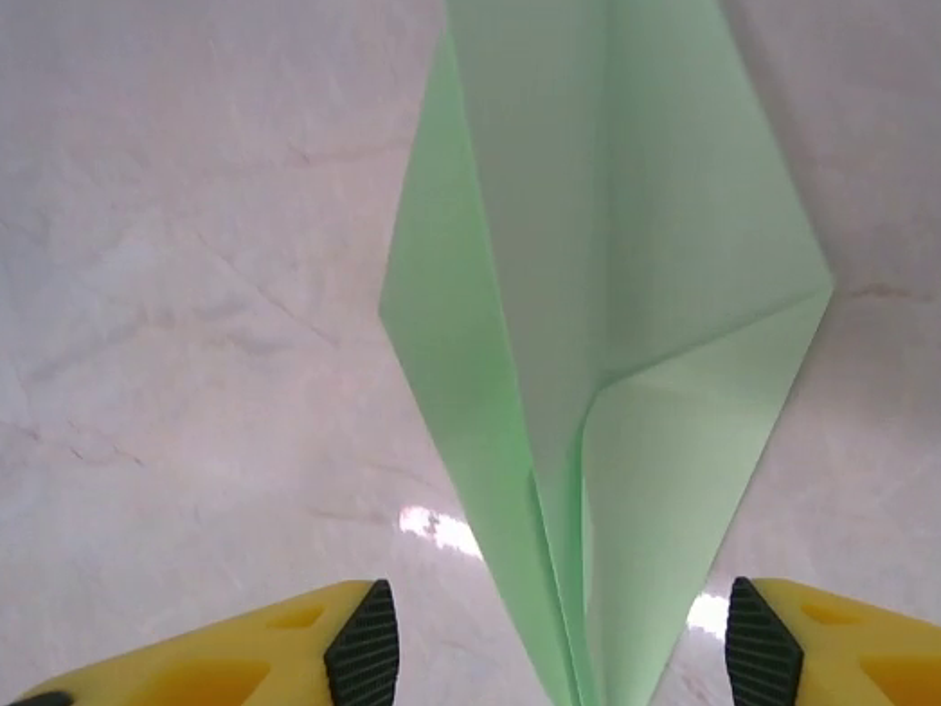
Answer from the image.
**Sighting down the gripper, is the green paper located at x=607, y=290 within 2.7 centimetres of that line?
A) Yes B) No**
A

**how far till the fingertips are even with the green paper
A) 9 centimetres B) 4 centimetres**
A

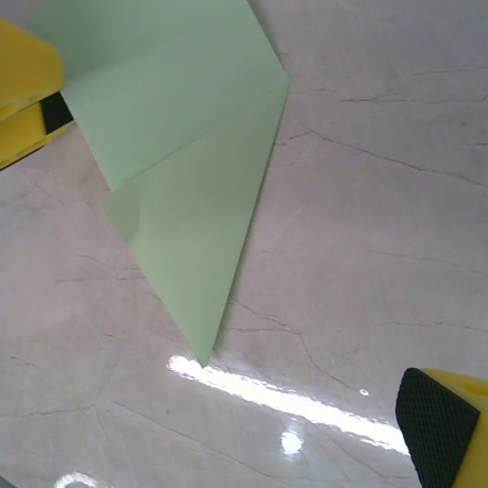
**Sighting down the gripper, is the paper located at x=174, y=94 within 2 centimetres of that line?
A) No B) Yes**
A

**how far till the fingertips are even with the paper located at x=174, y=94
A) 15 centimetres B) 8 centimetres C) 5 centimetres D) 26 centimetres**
A

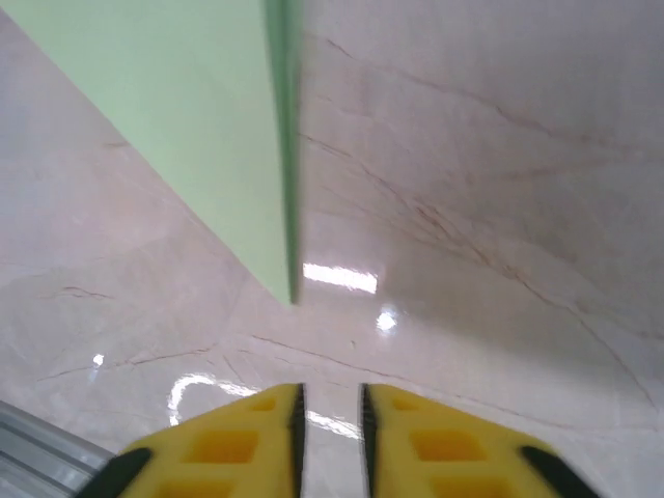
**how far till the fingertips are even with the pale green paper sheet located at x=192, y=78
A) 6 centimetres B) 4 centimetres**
A

